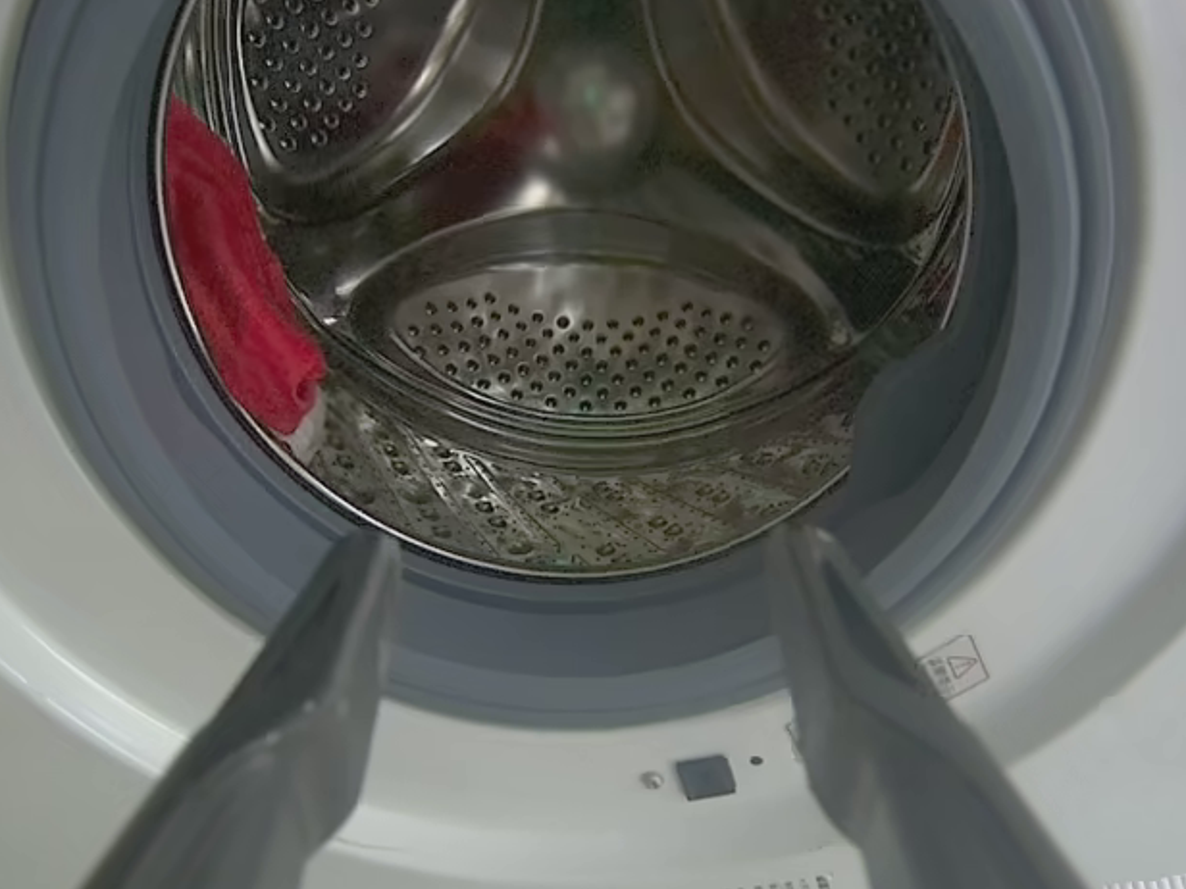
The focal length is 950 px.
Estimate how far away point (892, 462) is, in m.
0.372
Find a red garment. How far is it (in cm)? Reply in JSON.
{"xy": [268, 360], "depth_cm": 40.4}
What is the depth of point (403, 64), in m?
0.623
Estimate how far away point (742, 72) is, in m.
0.613
